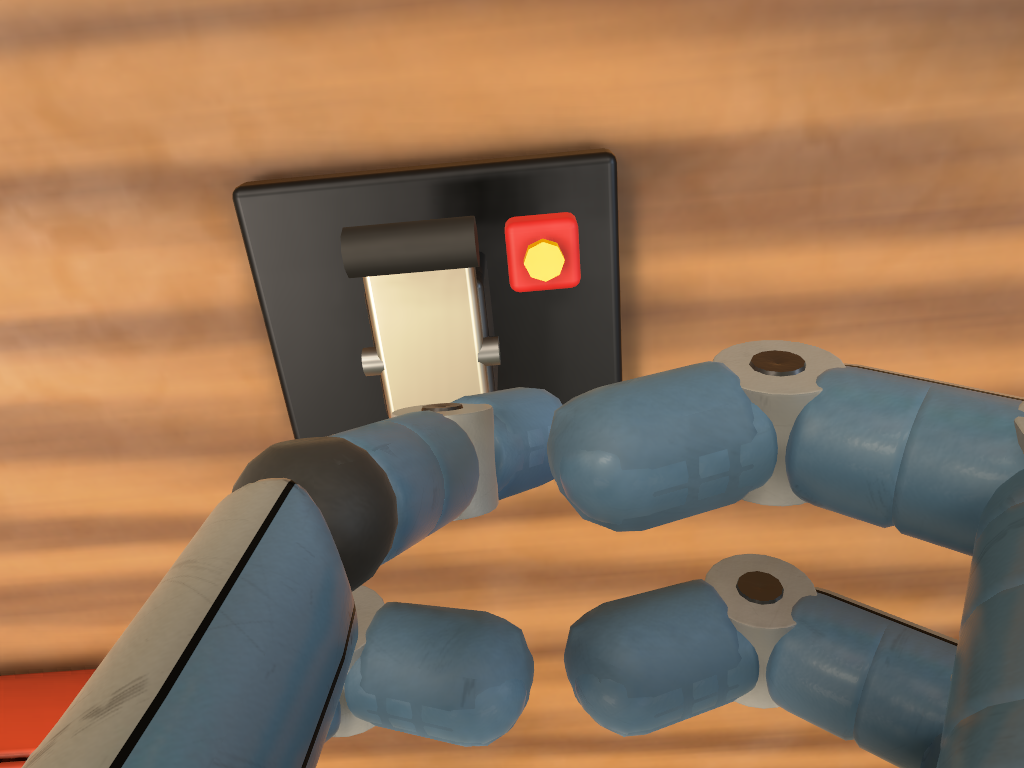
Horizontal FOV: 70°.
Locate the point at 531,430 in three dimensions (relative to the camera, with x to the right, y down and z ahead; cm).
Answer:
(0.3, 0.8, 12.2)

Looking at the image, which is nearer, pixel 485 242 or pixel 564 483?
pixel 564 483

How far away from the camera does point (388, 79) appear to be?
259 millimetres

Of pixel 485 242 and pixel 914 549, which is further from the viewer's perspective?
pixel 914 549

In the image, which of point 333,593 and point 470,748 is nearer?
point 333,593

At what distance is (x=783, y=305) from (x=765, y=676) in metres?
0.219

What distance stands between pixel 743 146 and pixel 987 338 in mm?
137

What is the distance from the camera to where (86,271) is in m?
0.290

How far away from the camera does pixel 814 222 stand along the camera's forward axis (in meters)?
0.283

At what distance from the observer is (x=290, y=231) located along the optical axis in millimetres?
268

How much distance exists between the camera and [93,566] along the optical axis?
356 mm

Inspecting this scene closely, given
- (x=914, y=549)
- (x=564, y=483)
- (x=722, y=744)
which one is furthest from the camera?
(x=722, y=744)

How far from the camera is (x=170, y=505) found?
1.117 feet

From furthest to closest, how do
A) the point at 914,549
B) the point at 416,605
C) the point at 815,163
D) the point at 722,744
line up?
the point at 722,744 → the point at 914,549 → the point at 815,163 → the point at 416,605

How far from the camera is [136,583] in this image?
36.1cm

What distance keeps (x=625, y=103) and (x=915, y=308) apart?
0.147 metres

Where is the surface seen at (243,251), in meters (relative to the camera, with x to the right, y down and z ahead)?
(-0.105, -0.052, 0.287)

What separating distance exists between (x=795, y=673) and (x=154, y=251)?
0.900 ft

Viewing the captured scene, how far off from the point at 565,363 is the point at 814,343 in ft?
0.349

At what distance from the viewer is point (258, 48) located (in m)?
0.255

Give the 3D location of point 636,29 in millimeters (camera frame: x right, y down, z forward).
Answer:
(43, -123, 253)

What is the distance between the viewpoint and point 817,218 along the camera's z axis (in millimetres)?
282

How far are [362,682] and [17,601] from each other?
1.154 feet
